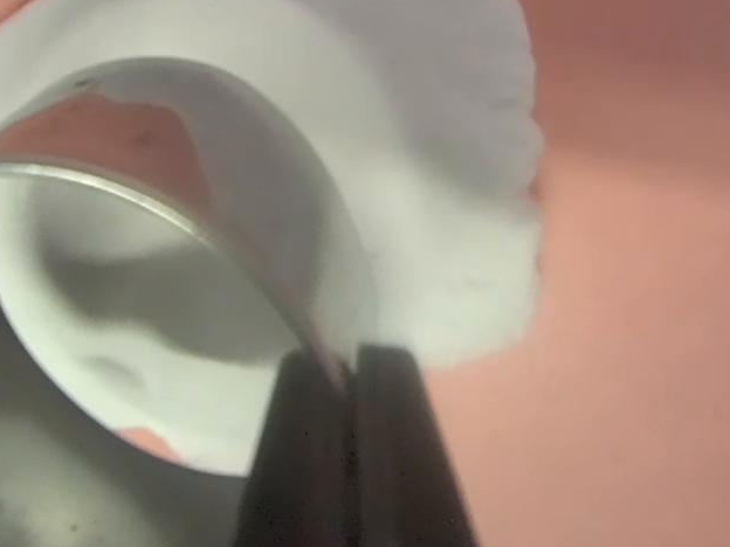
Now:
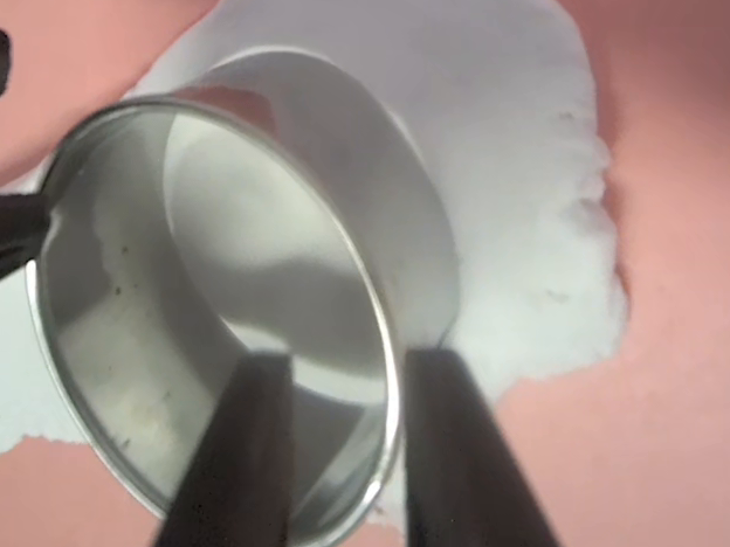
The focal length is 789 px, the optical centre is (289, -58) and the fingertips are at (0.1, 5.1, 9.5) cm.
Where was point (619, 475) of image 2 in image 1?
[513, 447]
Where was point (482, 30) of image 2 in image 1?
[421, 10]
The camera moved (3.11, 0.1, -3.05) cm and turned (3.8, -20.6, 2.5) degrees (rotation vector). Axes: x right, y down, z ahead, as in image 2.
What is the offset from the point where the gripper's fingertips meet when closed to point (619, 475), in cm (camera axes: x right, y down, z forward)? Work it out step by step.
In image 1: (513, 447)
Lens distortion: small
Corrected for the turn = (513, 447) rotated by (-3.8, 20.6, -2.5) degrees = (928, 622)
Disparity in x = 928 - 619 = 309 px
Pixels from centre = 928 - 289 = 639 px
Depth = (focal length * move right - pixels from centre * move ahead) / disparity = (789 * 3.11 - 639 * (-3.05)) / 309 = (2453.79 - (-1948.95)) / 309 = 4402.74 / 309 = 14.2 cm
Right of the camera ~ 5.9 cm
Down from the camera ~ 9.0 cm
Offset = (right, down, depth) - fingertips = (5.9, 9.0, 14.2) - (0.1, 5.1, 9.5) = (5.8, 3.9, 4.7) cm
If I closed now, would that point be between the fingertips? no
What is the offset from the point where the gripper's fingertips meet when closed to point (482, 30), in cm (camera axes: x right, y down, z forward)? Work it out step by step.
In image 1: (421, 10)
Lens distortion: small
Corrected for the turn = (421, 10) rotated by (-3.8, 20.6, -2.5) degrees = (754, 64)
Disparity in x = 754 - 482 = 272 px
Pixels from centre = 754 - 289 = 465 px
Depth = (focal length * move right - pixels from centre * move ahead) / disparity = (789 * 3.11 - 465 * (-3.05)) / 272 = (2453.79 - (-1418.25)) / 272 = 3872.04 / 272 = 14.2 cm
Right of the camera = (x - centre x) * depth / focal length = (482 - 289) * 14.2 / 789 = 3.5 cm
Down from the camera = (y - centre y) * depth / focal length = (30 - (-58)) * 14.2 / 789 = 1.6 cm
Offset = (right, down, depth) - fingertips = (3.5, 1.6, 14.2) - (0.1, 5.1, 9.5) = (3.4, -3.5, 4.7) cm
If I closed now, would that point be between the fingertips? no
